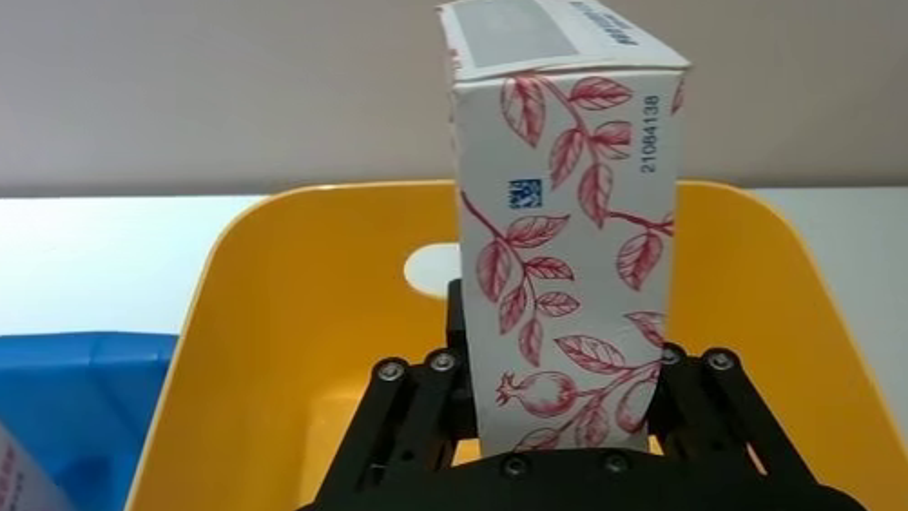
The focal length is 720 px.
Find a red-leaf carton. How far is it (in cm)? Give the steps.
Position in the image: (560, 296)
Edge pixels: (461, 230), (674, 211)
Span in pixels = sqrt((674 - 461)^2 + (230 - 211)^2) = 214 px
Real span: about 3.4 cm
Depth = focal length * real span / span in pixels = 720 * 3.4 / 214 = 11.4 cm
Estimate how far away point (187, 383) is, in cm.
20.5
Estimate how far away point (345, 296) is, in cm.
28.5
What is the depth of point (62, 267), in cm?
35.9
